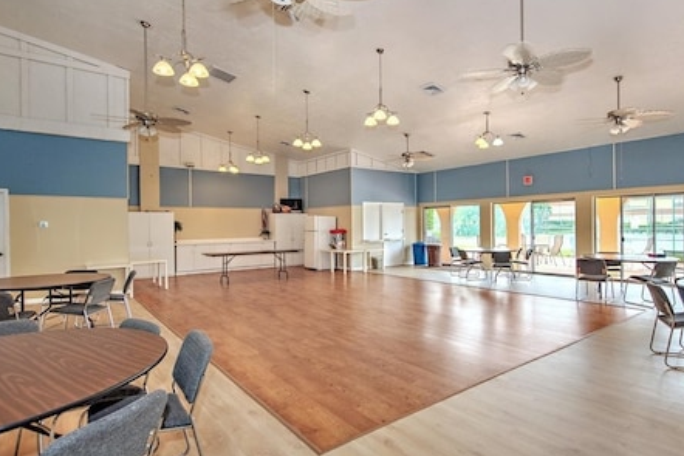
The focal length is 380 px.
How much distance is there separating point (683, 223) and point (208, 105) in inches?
434

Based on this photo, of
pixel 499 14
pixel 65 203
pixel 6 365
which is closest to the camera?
pixel 6 365

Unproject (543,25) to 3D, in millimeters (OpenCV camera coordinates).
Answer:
(2589, -2582, 4484)

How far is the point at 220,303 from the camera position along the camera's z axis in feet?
23.5

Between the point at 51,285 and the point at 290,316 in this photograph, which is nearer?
the point at 51,285

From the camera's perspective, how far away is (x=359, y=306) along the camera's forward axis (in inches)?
256

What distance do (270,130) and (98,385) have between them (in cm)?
968

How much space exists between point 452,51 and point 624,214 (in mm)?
6257

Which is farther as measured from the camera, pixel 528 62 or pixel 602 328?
pixel 602 328

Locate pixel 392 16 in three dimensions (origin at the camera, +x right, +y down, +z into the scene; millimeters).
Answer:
(694, -2787, 4852)

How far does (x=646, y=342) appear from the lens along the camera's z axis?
157 inches

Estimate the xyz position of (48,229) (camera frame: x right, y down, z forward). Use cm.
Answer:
(-510, 1, 730)

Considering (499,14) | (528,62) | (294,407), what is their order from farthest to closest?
(499,14) > (528,62) > (294,407)

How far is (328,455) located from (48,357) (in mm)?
1590

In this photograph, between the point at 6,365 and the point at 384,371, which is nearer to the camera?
the point at 6,365

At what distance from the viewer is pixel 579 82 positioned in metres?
5.92

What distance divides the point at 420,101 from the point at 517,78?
3.76 meters

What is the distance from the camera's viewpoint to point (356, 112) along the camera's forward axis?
8475mm

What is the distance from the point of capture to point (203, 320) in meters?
5.90

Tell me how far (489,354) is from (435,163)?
8.61 meters

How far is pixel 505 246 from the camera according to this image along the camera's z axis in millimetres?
10831

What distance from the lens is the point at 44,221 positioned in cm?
724

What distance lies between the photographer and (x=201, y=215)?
1201 centimetres
